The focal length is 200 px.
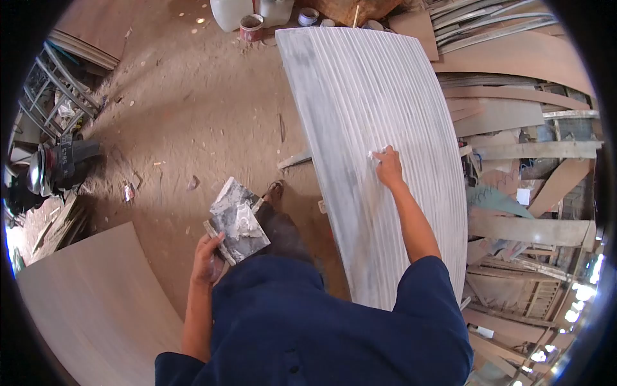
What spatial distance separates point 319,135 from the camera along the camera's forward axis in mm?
585

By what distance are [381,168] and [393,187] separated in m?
0.075

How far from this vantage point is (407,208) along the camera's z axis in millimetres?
443

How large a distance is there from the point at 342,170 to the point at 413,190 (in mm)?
306

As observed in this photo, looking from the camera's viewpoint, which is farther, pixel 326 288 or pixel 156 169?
pixel 156 169

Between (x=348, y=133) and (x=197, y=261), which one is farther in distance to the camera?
(x=348, y=133)

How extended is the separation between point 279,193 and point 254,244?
89.6 cm

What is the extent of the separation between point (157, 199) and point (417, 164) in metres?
1.588

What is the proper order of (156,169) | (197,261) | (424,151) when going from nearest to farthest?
(197,261)
(424,151)
(156,169)

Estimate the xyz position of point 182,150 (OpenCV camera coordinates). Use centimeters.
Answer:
(-87.6, -30.2, 115.3)

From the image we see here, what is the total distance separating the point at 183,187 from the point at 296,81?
3.487 feet

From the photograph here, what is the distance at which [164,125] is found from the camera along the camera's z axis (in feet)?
3.594

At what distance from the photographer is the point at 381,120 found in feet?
2.070

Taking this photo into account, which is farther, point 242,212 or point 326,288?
point 326,288

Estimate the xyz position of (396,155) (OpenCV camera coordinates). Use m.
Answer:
(0.269, -0.117, 0.559)

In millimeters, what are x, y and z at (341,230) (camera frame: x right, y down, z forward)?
(103, 116, 613)

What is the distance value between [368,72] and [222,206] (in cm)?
66.7

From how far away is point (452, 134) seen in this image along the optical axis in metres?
0.720

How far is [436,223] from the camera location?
716mm

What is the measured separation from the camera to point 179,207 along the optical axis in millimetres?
1151

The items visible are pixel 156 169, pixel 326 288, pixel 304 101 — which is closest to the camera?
pixel 326 288

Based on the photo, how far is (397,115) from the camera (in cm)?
64.7

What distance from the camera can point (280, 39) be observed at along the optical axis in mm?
532
